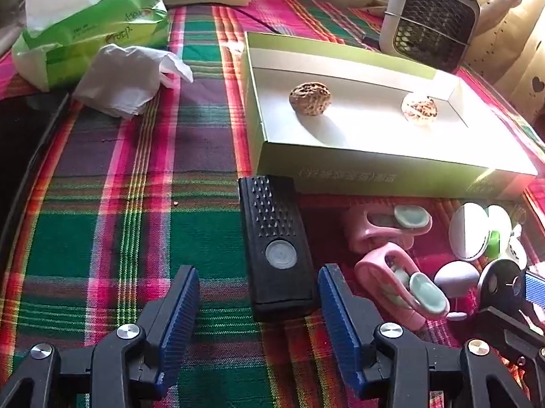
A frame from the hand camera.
Input: To spot the crumpled tissue at column 129, row 80 near the end of an edge-to-edge sweep of the photo, should the sweep begin at the right or left edge?
1. left
2. right
Output: 2.
Input: To move the tissue pack at column 89, row 30 off the picture by the shortest route, should it be slid left or right?
1. left
2. right
Output: 1.
Input: If the image is given a quarter turn clockwise, would the green box lid at column 383, row 169 end up above or below the tissue pack at column 89, row 30?
1. above
2. below
Output: 2.
Input: Loading items starting from the right side of the image, is the black remote at column 276, row 246 loaded before or after the green box lid at column 383, row 169?
1. after
2. before
Output: 1.
Input: If this photo were rotated 90 degrees clockwise, would the crumpled tissue at column 129, row 80 be below or above the black remote at column 276, row 246?
1. below
2. above
Output: 2.
